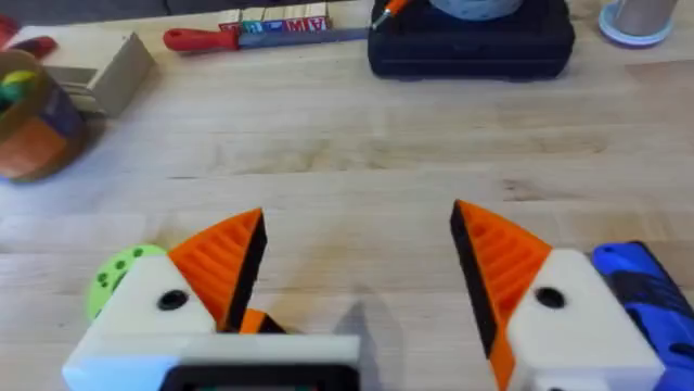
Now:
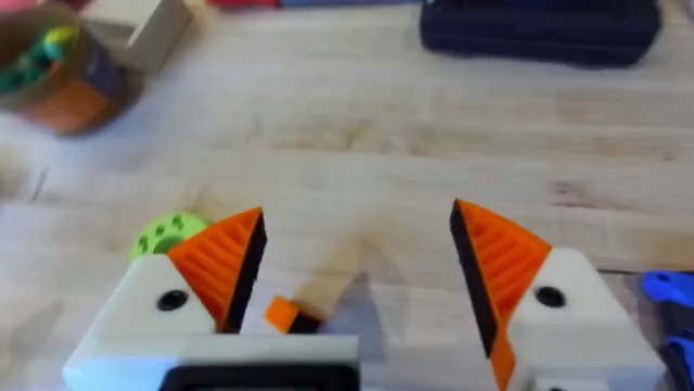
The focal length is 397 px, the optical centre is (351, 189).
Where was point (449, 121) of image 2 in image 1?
[402, 136]
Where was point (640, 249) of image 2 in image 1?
[589, 232]
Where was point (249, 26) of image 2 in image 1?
[208, 69]
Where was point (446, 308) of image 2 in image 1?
[416, 309]
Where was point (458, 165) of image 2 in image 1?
[414, 174]
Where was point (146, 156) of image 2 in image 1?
[106, 194]
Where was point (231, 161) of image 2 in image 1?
[194, 191]
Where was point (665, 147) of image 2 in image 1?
[596, 141]
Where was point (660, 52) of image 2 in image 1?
[579, 64]
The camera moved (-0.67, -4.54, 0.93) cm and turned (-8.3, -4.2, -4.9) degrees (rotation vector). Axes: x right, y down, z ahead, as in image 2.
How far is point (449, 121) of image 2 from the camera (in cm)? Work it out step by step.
Match in image 1: (402, 136)
Lens distortion: small
With the camera's turn undone = (402, 136) rotated by (8.3, 4.2, 4.9) degrees = (441, 81)
Disparity in y = 81 - 121 = -40 px
Pixels from centre = 81 - 189 = -108 px
Depth = (focal length · move down - pixels from centre · move ahead) / disparity = (397 · (-4.54) - (-108) · 0.93) / (-40) = (-1802.38 - (-100.44)) / (-40) = -1701.94 / (-40) = 42.5 cm
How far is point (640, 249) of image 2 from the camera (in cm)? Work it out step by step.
Match in image 1: (589, 232)
Lens distortion: small
With the camera's turn undone = (589, 232) rotated by (8.3, 4.2, 4.9) degrees = (626, 197)
Disparity in y = 197 - 249 = -52 px
Pixels from centre = 197 - 189 = 8 px
Depth = (focal length · move down - pixels from centre · move ahead) / disparity = (397 · (-4.54) - 8 · 0.93) / (-52) = (-1802.38 - 7.44) / (-52) = -1809.82 / (-52) = 34.8 cm
